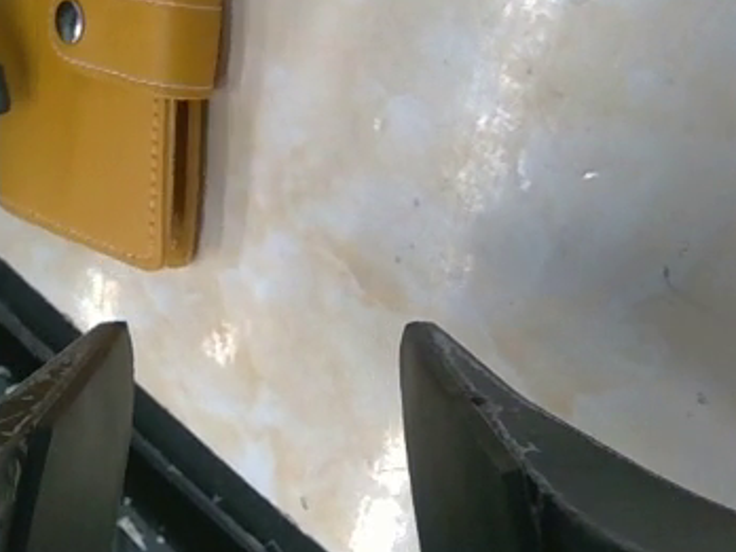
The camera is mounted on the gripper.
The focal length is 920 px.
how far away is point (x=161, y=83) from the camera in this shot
I'd estimate 181 millimetres.

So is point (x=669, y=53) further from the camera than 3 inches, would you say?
yes

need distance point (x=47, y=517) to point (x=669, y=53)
approx 103 millimetres

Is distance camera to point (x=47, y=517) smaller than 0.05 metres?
no

